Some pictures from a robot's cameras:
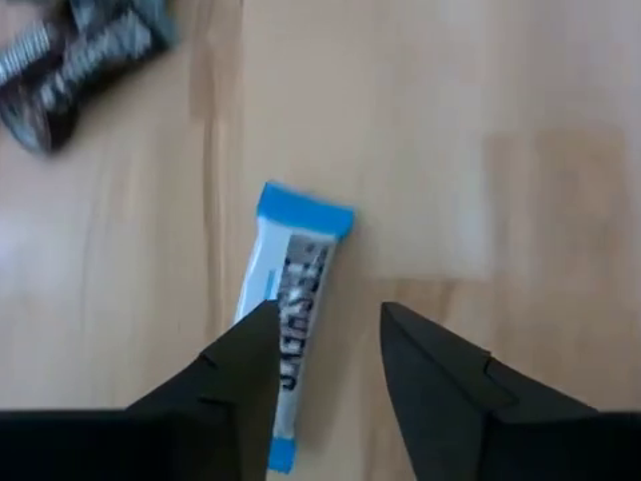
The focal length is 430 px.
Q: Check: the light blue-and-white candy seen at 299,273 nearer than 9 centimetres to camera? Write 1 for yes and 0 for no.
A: 0
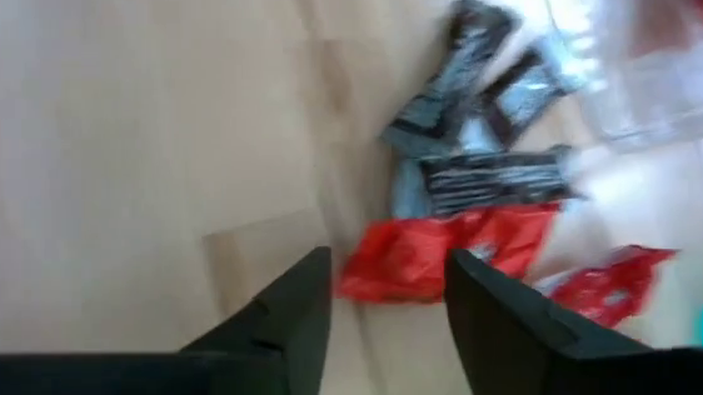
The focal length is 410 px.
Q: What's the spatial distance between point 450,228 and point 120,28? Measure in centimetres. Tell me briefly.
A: Around 13.0 centimetres, point to point.
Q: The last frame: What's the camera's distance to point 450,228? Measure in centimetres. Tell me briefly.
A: Somewhere near 14.5 centimetres.
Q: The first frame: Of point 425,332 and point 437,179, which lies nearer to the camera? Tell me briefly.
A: Point 425,332 is nearer the lens.
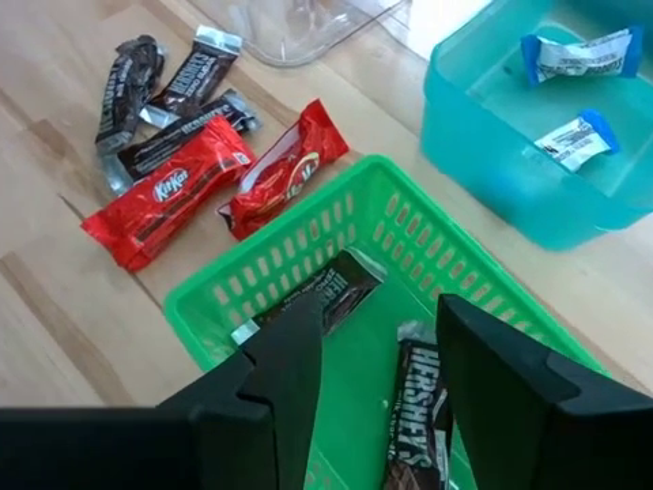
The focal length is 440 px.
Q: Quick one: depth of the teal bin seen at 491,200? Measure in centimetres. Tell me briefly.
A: The depth is 24.5 centimetres.
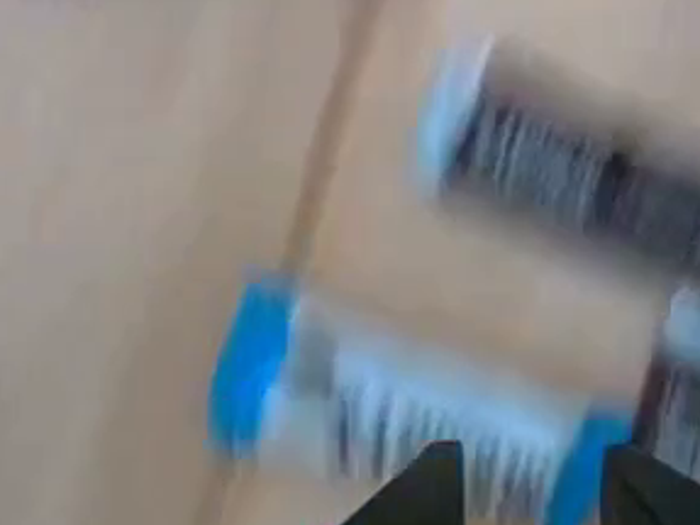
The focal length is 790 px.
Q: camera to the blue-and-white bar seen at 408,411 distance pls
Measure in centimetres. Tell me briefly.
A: About 18.0 centimetres from the camera.
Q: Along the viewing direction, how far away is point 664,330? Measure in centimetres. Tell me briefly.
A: Maybe 18.2 centimetres.
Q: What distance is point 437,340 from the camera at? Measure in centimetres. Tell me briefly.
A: It's about 18.9 centimetres away.
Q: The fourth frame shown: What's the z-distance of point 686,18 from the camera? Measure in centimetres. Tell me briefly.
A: Point 686,18 sits about 18.4 centimetres away.
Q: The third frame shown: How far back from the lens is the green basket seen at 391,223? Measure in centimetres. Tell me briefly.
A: Approximately 21.4 centimetres.
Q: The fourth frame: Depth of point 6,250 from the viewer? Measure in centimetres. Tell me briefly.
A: Point 6,250 sits about 19.7 centimetres away.
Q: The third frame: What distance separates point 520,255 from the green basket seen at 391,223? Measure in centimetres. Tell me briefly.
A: Roughly 8.3 centimetres.
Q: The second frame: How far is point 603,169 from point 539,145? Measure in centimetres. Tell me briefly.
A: It comes to 4.1 centimetres.
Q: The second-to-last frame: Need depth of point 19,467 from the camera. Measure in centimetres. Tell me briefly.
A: About 3.6 centimetres from the camera.
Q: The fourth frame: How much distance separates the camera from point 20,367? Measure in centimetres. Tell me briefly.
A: Depth: 19.6 centimetres.
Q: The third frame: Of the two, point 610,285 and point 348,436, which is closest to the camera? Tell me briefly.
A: It looks like point 348,436 is nearer.
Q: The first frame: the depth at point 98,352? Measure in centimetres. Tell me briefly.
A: Point 98,352 sits about 16.9 centimetres away.
